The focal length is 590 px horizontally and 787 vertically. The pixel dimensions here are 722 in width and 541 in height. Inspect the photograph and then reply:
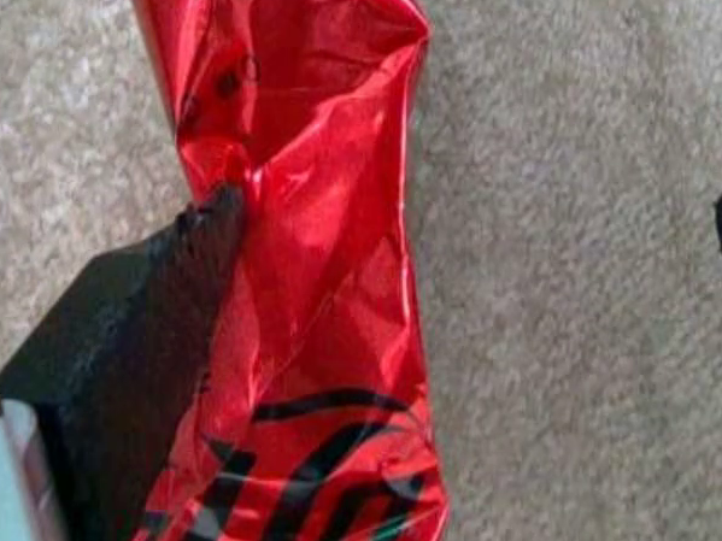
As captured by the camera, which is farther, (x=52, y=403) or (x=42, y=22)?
(x=42, y=22)

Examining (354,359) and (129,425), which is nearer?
(129,425)

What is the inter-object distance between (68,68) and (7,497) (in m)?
0.12

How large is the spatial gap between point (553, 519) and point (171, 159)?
0.395ft

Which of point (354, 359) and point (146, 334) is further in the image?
point (354, 359)

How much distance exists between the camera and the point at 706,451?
15.4 cm

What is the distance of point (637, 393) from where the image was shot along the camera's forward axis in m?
0.15

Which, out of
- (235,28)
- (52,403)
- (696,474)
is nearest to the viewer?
(52,403)

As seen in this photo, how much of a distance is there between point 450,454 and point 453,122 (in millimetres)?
69

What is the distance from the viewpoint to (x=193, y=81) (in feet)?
0.41

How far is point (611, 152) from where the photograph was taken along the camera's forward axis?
168mm

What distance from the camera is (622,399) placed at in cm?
15.5

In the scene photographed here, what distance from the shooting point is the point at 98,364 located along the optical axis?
0.267 feet

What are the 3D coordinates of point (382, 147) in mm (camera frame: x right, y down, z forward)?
(5, -20, 126)

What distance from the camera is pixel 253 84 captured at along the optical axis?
0.408 ft

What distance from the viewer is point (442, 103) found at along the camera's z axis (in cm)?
16.7

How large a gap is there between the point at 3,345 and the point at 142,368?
0.08 meters

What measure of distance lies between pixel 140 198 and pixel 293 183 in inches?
2.02

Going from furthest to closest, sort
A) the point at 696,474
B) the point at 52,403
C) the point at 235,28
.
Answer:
the point at 696,474 → the point at 235,28 → the point at 52,403

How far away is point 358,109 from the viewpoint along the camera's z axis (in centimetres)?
12.6

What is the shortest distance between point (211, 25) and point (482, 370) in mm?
91

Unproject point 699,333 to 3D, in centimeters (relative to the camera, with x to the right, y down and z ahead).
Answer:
(9.7, 1.4, 15.9)

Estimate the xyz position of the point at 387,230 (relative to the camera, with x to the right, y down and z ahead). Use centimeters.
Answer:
(0.6, -0.6, 12.5)
